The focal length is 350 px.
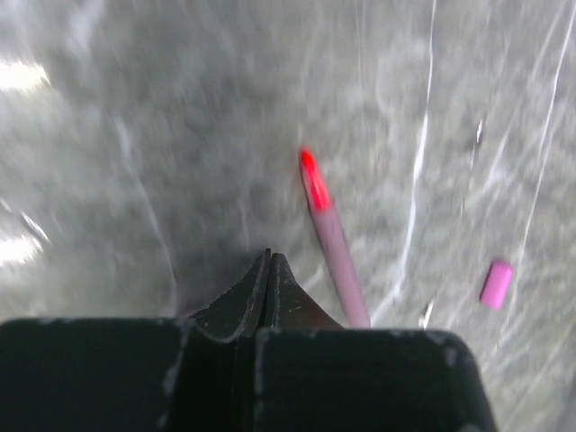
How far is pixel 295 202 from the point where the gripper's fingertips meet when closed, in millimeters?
26

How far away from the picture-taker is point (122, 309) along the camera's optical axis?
133 mm

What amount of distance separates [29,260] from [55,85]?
57 millimetres

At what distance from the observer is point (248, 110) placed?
0.421 feet

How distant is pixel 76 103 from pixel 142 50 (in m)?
0.026

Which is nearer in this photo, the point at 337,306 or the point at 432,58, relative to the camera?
the point at 432,58

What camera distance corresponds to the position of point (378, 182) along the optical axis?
16.6cm

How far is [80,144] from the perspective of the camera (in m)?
0.109

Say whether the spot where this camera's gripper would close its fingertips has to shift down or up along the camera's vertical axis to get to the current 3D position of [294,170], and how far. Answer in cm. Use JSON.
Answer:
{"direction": "up", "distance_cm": 3.7}

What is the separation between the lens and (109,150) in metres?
0.113

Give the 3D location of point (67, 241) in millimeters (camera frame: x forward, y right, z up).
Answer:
(117, -73, -8)

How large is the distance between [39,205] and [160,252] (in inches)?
1.63

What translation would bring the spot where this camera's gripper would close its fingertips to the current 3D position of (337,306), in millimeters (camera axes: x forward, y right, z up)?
(34, 32, -28)

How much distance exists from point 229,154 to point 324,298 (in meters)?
0.088

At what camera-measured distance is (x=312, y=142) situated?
0.144m

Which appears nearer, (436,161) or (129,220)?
(129,220)

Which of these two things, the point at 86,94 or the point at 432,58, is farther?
the point at 432,58

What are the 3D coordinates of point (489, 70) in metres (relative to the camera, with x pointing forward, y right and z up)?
(0.172, 0.100, 0.073)

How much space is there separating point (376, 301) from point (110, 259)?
0.137 m

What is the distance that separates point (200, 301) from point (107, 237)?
0.046 metres

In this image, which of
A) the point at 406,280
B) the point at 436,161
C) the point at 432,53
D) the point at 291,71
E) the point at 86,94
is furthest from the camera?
the point at 406,280

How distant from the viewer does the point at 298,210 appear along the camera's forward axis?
0.152 metres

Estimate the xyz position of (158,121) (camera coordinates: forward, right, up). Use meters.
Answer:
(0.117, -0.043, 0.032)

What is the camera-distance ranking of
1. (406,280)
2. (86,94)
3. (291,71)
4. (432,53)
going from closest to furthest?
1. (86,94)
2. (291,71)
3. (432,53)
4. (406,280)

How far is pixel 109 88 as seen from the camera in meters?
0.108

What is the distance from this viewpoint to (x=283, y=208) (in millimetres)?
149

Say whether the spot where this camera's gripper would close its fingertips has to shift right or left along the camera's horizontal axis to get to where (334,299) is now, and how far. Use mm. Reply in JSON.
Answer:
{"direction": "right", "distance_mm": 30}
